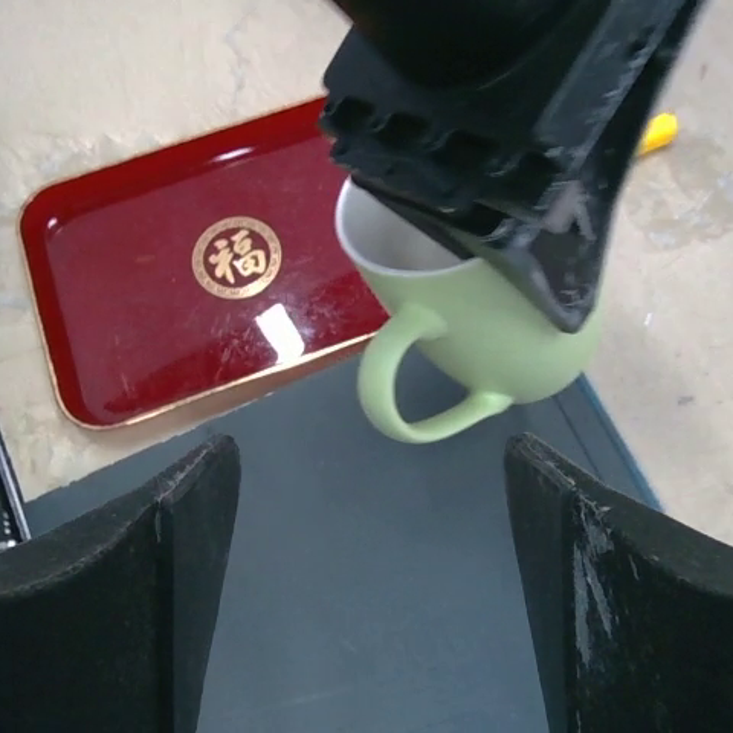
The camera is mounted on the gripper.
Operator: Where is the green cup left-right relative to the gripper fingers, and how far?
Robot: right by 2.9cm
Operator: Along the tool's pointing axis, how far past the tip is the green cup?
Robot: ~6.6cm
